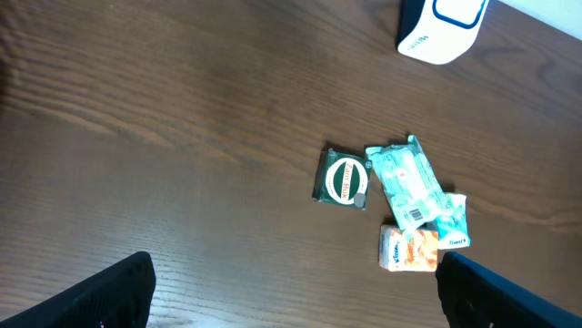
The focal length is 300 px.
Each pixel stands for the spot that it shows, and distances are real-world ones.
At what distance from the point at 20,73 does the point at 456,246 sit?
541 millimetres

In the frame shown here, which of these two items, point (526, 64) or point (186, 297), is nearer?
point (186, 297)

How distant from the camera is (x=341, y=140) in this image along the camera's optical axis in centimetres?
38.6

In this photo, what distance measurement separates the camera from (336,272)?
0.376m

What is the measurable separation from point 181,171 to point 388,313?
1.068 ft

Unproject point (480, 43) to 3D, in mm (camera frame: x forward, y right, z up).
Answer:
(467, 299, 194)

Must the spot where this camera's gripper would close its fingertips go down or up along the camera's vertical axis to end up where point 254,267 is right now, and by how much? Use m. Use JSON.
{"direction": "down", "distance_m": 0.087}

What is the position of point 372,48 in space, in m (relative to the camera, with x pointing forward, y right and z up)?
(0.407, 0.109, 0.160)

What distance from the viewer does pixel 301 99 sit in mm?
372

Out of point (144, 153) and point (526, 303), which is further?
point (144, 153)

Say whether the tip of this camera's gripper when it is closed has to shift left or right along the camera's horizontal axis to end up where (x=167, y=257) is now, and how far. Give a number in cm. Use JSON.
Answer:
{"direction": "left", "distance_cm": 13.5}

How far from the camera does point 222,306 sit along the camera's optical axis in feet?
1.093

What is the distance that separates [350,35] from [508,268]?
435 mm

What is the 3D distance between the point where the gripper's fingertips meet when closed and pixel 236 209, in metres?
0.257

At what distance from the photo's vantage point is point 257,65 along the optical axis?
0.358 m

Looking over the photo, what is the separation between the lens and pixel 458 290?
79 millimetres

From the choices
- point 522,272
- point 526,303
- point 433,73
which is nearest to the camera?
point 526,303

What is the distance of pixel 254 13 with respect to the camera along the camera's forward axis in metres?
0.359

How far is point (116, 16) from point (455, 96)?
45.9 cm

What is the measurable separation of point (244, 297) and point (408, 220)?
8.77 inches

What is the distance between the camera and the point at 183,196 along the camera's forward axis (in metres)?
0.327

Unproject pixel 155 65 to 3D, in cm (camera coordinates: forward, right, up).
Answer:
(32.4, -15.3, 11.0)

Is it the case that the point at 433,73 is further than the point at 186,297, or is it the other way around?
the point at 433,73

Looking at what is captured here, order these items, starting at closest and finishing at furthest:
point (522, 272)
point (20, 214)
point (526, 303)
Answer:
point (526, 303) → point (20, 214) → point (522, 272)

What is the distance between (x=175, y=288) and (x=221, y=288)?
0.163 feet

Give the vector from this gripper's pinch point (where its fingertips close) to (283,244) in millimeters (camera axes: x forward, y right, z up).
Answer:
(262, -12, -63)

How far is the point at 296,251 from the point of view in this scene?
0.362 m
